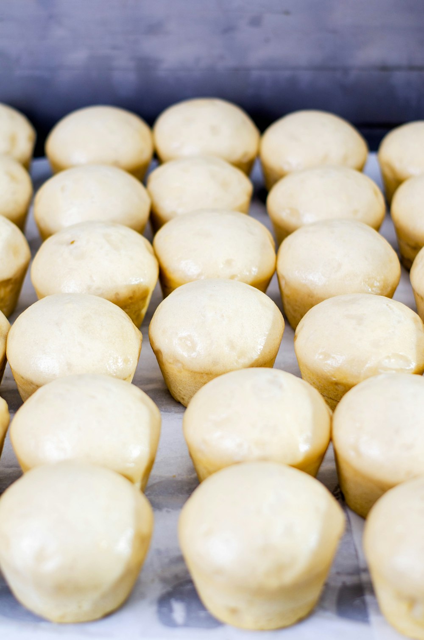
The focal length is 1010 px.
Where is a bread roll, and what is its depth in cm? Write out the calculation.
Location: (257, 421)
Edge pixels: (182, 424), (328, 420)
Size in pixels = sqrt((328 - 182)^2 + (424 - 420)^2) = 146 px
True size: about 6.8 cm
Distance from the camera = focal length * true size / size in pixels = 1010 * 6.8 / 146 = 47.0 cm
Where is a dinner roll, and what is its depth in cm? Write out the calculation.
Location: (259, 543)
Edge pixels: (246, 628), (272, 463)
Size in pixels = sqrt((272 - 246)^2 + (628 - 463)^2) = 167 px
True size: about 7.0 cm
Distance from the camera = focal length * true size / size in pixels = 1010 * 7.0 / 167 = 42.3 cm
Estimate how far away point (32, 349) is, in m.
0.525
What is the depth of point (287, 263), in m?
0.616
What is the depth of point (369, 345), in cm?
52.3
